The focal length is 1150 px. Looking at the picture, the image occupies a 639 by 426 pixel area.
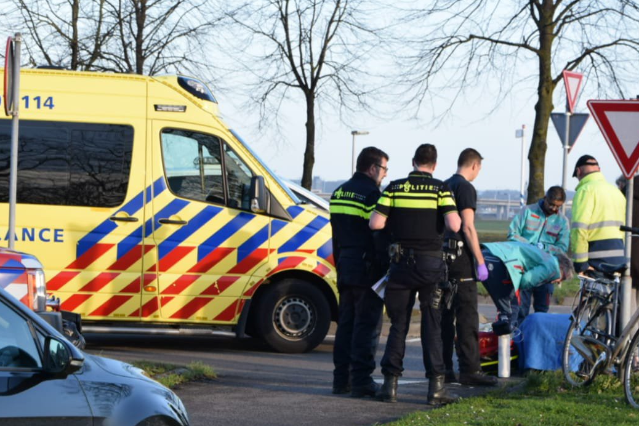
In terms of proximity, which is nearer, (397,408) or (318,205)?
(397,408)

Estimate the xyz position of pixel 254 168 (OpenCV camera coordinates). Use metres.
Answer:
(-0.70, -0.48, 12.31)

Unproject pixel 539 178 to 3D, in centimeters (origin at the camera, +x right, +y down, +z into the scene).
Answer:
(426, -67, 2215)

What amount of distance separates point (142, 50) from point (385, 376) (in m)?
17.1

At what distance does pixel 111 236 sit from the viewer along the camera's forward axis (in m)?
12.0

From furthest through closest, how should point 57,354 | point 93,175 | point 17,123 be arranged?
1. point 93,175
2. point 17,123
3. point 57,354

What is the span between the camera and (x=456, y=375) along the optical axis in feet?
34.1

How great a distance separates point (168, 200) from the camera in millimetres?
12124

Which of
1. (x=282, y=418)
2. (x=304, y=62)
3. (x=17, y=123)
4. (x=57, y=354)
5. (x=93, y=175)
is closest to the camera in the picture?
(x=57, y=354)

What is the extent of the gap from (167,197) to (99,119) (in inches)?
43.4

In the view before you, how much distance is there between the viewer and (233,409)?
8657 mm

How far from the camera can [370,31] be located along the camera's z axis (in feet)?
86.0

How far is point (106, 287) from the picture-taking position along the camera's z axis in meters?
12.0

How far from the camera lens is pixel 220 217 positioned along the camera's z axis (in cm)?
1217

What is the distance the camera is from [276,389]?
9755 millimetres

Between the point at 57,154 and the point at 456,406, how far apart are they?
554 cm

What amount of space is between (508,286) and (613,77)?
43.2ft

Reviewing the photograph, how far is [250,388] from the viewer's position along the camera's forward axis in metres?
9.79

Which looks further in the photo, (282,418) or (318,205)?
(318,205)

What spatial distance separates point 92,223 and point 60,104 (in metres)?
1.31

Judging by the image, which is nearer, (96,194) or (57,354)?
(57,354)

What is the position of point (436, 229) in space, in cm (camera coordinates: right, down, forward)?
(91, 13, 889)

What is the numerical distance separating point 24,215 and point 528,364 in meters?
5.40
